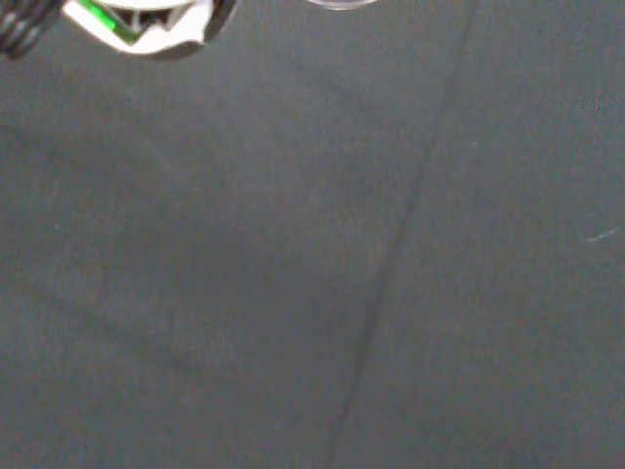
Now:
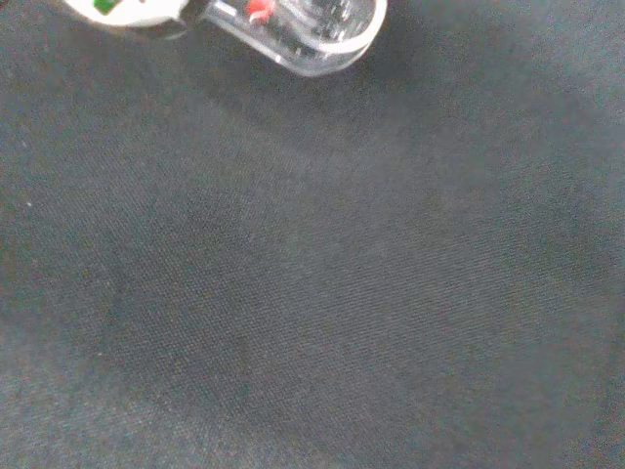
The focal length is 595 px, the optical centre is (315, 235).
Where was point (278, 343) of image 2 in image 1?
[193, 310]
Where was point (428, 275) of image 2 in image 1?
[277, 282]
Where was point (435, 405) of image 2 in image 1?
[273, 350]
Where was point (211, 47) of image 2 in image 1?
[169, 141]
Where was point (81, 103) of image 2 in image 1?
[91, 166]
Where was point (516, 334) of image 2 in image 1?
[320, 317]
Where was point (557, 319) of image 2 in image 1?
[342, 311]
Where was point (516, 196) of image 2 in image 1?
[329, 244]
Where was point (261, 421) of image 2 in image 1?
[180, 350]
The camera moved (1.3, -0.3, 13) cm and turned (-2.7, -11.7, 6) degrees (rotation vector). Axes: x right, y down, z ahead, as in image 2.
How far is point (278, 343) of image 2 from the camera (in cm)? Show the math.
Same point in image 1: (193, 310)
Lens distortion: small
With the camera's turn undone = (193, 310) rotated by (2.7, 11.7, -6) degrees = (323, 286)
Shift in y = 286 - 343 = -57 px
Pixels from centre = 286 - 235 = 51 px
Depth = (focal length × move down - pixels from centre × move ahead) / shift = (595 × (-0.3) - 51 × 13) / (-57) = (-178.5 - 663) / (-57) = -841.5 / (-57) = 14.8 cm
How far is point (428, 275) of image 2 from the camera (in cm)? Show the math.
Same point in image 1: (277, 282)
Lens distortion: small
With the camera's turn undone = (277, 282) rotated by (2.7, 11.7, -6) degrees = (403, 251)
Shift in x = 403 - 428 = -25 px
Pixels from centre = 403 - 315 = 88 px
Depth = (focal length × move right - pixels from centre × move ahead) / shift = (595 × 1.3 - 88 × 13) / (-25) = (773.5 - 1144) / (-25) = -370.5 / (-25) = 14.8 cm
